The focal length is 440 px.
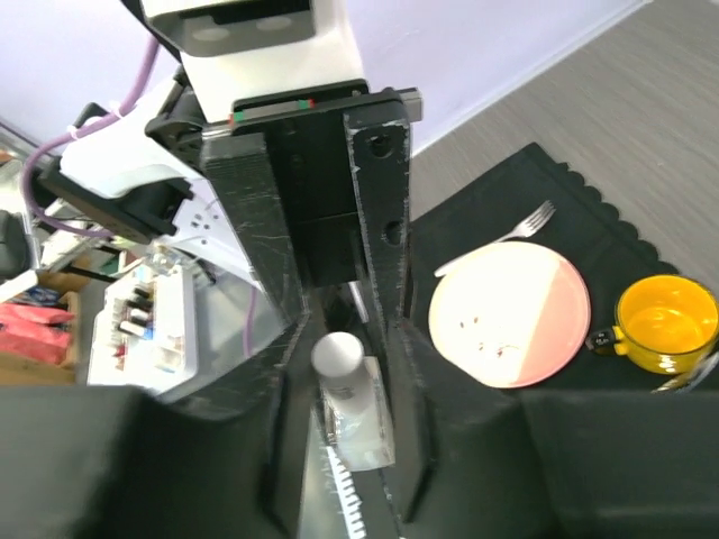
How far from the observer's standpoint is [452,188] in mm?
756

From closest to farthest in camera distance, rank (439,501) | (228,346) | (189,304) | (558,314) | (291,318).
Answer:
(439,501) < (291,318) < (558,314) < (228,346) < (189,304)

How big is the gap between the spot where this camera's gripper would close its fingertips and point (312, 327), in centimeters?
2.1

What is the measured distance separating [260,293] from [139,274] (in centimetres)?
34.1

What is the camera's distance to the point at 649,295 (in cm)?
47.9

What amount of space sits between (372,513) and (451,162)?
0.57 meters

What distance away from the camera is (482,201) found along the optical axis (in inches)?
27.74

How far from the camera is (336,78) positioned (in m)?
0.16

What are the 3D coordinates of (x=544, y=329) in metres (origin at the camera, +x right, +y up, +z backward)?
(0.235, -0.078, -0.562)

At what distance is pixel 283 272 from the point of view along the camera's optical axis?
0.536ft

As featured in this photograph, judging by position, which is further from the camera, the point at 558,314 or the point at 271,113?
the point at 558,314

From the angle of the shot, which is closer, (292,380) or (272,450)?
(272,450)

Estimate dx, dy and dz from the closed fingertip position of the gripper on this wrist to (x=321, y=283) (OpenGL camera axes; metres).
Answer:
(-0.016, 0.011, -0.059)

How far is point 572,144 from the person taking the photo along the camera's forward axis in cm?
67.9

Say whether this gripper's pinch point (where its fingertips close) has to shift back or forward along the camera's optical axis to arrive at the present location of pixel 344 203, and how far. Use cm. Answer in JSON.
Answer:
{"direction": "forward", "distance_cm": 3.1}

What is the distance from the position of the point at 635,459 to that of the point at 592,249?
0.62m

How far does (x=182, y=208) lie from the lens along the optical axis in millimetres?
493

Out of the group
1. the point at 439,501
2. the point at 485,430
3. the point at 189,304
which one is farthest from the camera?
the point at 189,304

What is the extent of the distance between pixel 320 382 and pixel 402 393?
0.05 meters

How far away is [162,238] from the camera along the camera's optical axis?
483 mm

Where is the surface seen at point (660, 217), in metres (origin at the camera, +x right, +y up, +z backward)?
(0.389, 0.067, -0.567)

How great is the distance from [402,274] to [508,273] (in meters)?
0.49

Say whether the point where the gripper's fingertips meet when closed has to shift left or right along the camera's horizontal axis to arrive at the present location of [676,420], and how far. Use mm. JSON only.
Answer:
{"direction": "right", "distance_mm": 27}

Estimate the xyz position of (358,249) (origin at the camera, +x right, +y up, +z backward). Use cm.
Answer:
(-0.1, 0.8, -19.5)

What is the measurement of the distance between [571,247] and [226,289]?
0.66 meters

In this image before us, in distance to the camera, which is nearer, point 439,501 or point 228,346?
point 439,501

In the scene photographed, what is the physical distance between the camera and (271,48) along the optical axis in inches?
5.79
